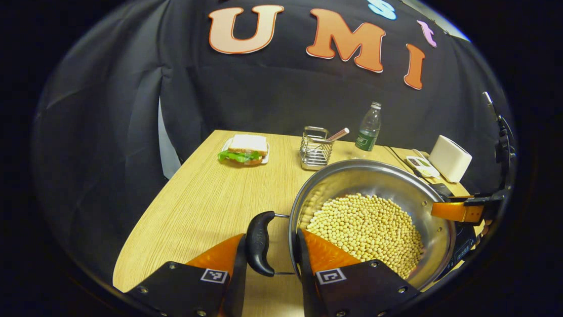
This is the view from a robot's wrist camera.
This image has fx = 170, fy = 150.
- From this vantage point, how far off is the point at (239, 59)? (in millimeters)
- approx. 532 millimeters
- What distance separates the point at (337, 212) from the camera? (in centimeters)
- approx. 22.5 centimeters
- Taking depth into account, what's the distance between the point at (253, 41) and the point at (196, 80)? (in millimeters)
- approx. 330 millimeters
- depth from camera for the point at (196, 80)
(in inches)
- approx. 23.3 inches
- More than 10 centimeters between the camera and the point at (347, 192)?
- yep
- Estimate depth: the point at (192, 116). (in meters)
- approx. 0.697 meters
